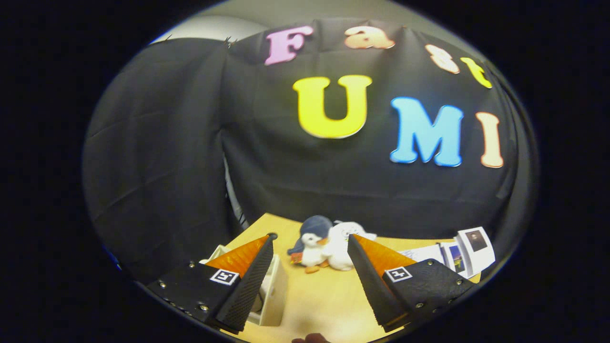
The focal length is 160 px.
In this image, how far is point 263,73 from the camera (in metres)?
0.591

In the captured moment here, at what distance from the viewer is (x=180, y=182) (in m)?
0.597

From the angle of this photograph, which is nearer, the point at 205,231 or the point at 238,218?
the point at 205,231

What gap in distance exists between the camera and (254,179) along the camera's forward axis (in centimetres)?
81.6

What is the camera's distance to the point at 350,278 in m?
0.399

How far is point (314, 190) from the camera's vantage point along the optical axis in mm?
714

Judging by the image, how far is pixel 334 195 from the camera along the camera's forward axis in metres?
0.689

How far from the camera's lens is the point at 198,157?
68.3 cm

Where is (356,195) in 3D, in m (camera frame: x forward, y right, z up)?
(0.651, 0.202, -0.089)

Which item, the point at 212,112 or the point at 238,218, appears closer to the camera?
the point at 212,112

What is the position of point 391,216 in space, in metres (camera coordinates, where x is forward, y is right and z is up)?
(0.617, 0.364, -0.198)

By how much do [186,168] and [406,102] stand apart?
1.057m

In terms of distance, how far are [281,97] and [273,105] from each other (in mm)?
55

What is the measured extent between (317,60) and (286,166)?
59.7cm

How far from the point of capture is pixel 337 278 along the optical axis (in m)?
0.405

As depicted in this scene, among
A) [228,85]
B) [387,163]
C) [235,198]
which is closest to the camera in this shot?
[387,163]

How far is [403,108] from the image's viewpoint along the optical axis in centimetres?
45.9

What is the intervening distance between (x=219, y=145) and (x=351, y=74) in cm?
82.0

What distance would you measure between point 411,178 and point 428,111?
323 mm

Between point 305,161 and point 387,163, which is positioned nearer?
point 387,163

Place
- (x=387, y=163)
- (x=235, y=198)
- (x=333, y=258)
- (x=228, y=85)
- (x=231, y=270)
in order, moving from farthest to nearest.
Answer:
(x=235, y=198) → (x=228, y=85) → (x=387, y=163) → (x=333, y=258) → (x=231, y=270)

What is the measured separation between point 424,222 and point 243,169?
982mm

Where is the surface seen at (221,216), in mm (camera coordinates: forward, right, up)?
(858, -565, -288)
